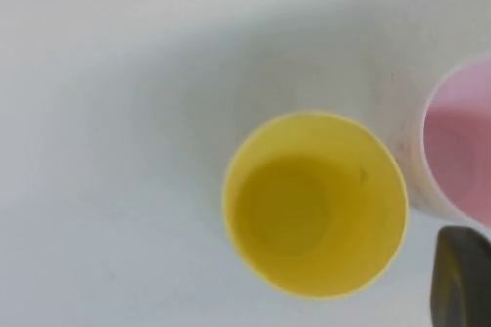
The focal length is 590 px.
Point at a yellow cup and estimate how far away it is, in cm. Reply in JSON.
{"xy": [315, 200], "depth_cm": 34.8}
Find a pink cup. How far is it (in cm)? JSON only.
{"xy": [488, 157], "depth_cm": 34.0}
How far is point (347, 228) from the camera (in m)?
0.331
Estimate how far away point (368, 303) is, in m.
0.343
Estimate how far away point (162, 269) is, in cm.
34.0
